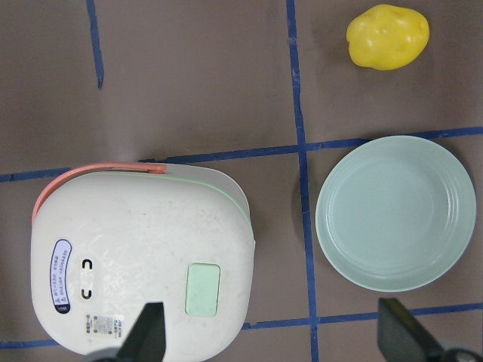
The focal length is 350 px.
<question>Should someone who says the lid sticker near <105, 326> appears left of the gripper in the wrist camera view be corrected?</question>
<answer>no</answer>
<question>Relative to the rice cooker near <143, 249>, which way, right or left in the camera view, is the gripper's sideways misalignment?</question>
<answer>right</answer>
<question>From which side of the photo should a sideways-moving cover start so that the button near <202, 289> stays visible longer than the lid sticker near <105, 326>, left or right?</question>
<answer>left</answer>
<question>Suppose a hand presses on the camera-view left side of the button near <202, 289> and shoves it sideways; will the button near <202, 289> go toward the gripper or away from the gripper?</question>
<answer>toward the gripper</answer>
